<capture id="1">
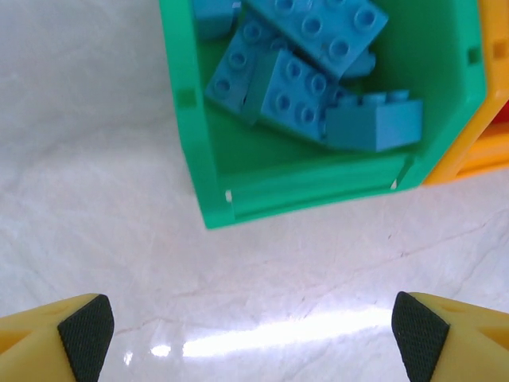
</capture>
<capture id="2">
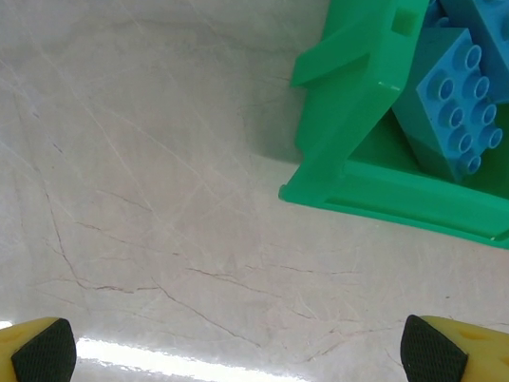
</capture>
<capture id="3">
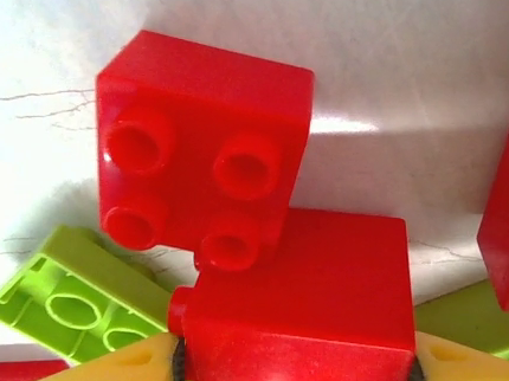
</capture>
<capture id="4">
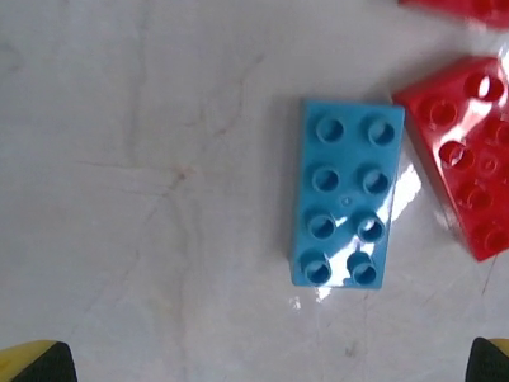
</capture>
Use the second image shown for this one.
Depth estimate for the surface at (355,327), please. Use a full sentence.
Seen from the camera, the surface at (355,327) lies at a depth of 0.198 metres.
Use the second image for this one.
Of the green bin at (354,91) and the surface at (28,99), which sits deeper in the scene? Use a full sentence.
Between the green bin at (354,91) and the surface at (28,99), the more distant from the lens is the surface at (28,99).
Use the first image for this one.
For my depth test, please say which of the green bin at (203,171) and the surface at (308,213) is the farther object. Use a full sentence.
Comparing the surface at (308,213) and the green bin at (203,171), the more distant object is the surface at (308,213).
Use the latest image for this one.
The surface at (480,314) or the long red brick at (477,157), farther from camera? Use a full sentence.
Depth comparison of the surface at (480,314) and the long red brick at (477,157): the farther is the surface at (480,314).
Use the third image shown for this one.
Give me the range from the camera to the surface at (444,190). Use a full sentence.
The surface at (444,190) has a depth from the camera of 0.093 metres.
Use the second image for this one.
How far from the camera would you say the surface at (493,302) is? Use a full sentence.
The z-distance from the camera to the surface at (493,302) is 0.219 metres.
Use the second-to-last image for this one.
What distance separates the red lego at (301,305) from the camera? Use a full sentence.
Measured from the camera, the red lego at (301,305) is 0.081 metres away.
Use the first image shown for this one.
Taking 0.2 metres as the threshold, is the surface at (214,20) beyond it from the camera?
No.
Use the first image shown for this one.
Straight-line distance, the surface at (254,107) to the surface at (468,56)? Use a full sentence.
The direct distance between the surface at (254,107) and the surface at (468,56) works out to 0.091 metres.
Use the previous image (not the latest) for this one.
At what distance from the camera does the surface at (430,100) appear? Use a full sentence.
In camera coordinates, the surface at (430,100) has a depth of 0.081 metres.
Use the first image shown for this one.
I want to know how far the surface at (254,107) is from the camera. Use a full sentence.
The distance from the camera to the surface at (254,107) is 0.152 metres.
